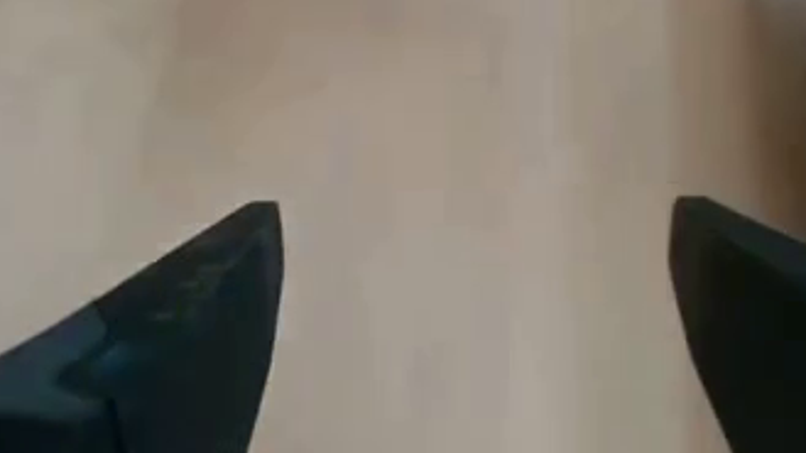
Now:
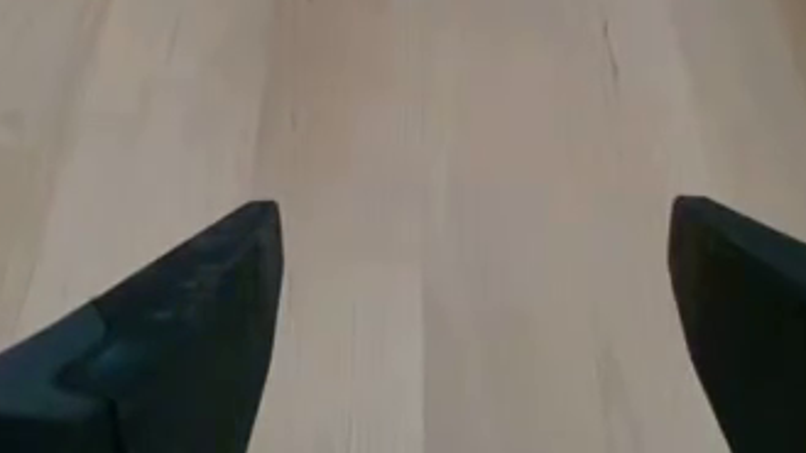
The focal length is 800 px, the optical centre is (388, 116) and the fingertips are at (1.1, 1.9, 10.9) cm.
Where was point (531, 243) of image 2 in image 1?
[394, 241]
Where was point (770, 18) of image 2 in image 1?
[659, 46]
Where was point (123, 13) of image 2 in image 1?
out of view
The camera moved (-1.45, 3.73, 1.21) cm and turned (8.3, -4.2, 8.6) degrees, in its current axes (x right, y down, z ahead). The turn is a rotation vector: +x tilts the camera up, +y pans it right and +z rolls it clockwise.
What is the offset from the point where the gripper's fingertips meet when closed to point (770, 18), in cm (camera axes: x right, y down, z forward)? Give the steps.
Same point in image 1: (659, 46)
Lens distortion: small
With the camera's turn undone = (659, 46) rotated by (-8.3, 4.2, -8.6) degrees = (719, 116)
Shift in y = 116 - 18 = 98 px
Pixels from centre = 116 - 116 = 0 px
Depth = (focal length * move down - pixels from centre * move ahead) / shift = (800 * 3.73 - 0 * 1.21) / 98 = (2984 - 0) / 98 = 2984 / 98 = 30.4 cm
Right of the camera ≈ 14.7 cm
Down from the camera ≈ -3.7 cm
Offset = (right, down, depth) - fingertips = (14.7, -3.7, 30.4) - (1.1, 1.9, 10.9) = (13.6, -5.6, 19.5) cm
Would the fingertips close on that exact spot? no
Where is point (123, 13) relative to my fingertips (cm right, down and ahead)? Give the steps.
Same point in image 1: out of view, so can't triangulate
Estimated depth ≈ 23.0 cm
Right of the camera = (x - centre x) * depth / focal length = (123 - 388) * 23.0 / 800 = -7.6 cm
Down from the camera = (y - centre y) * depth / focal length = (13 - 116) * 23.0 / 800 = -3.0 cm
Offset = (right, down, depth) - fingertips = (-7.6, -3.0, 23.0) - (1.1, 1.9, 10.9) = (-8.7, -4.9, 12.1) cm
Would the fingertips close on that exact spot? no
